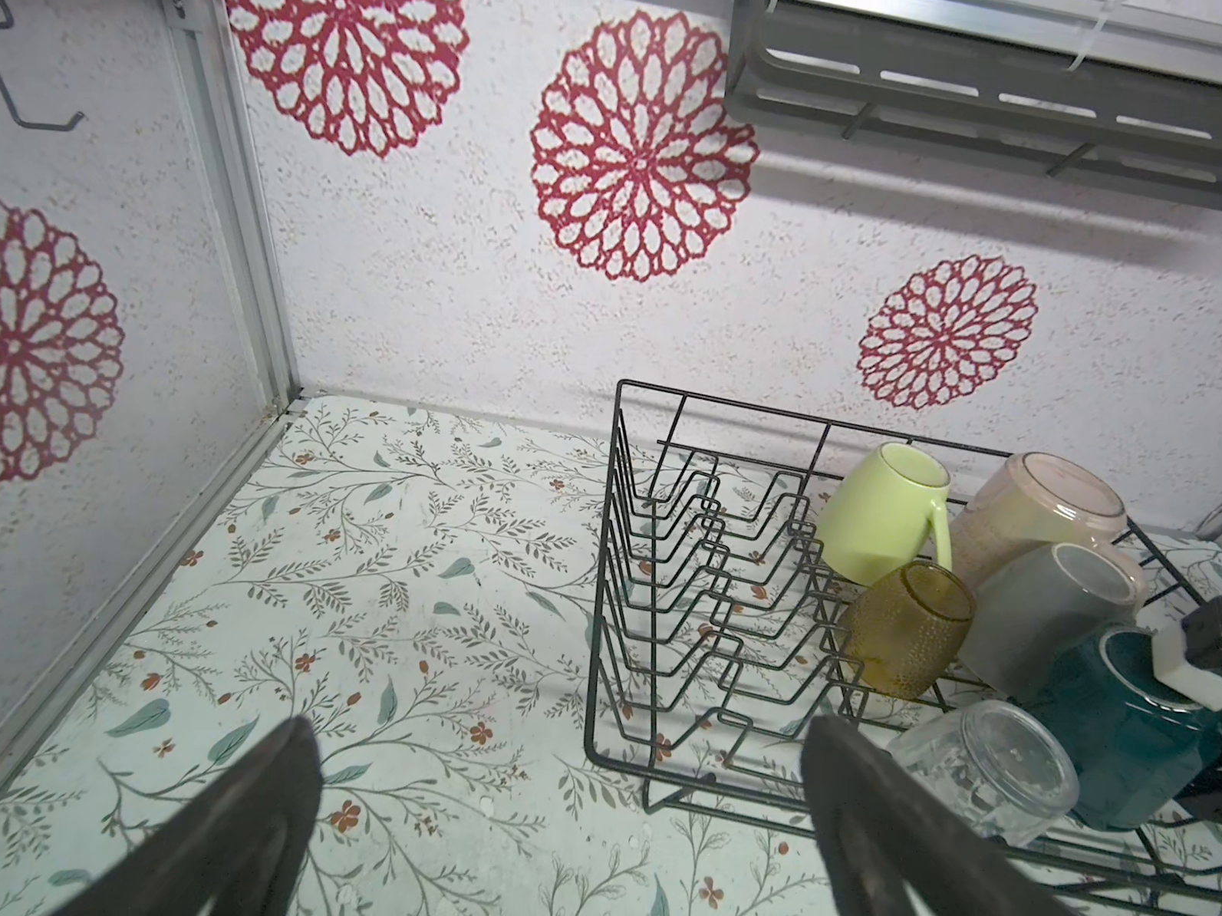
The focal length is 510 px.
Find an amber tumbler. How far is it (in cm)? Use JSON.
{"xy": [910, 617], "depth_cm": 36.5}
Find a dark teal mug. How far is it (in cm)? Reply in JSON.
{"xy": [1141, 738], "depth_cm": 29.5}
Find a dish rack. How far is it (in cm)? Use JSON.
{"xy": [716, 671], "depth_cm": 41.7}
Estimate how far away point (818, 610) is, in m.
0.466
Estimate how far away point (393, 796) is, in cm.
32.4
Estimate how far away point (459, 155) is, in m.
0.487
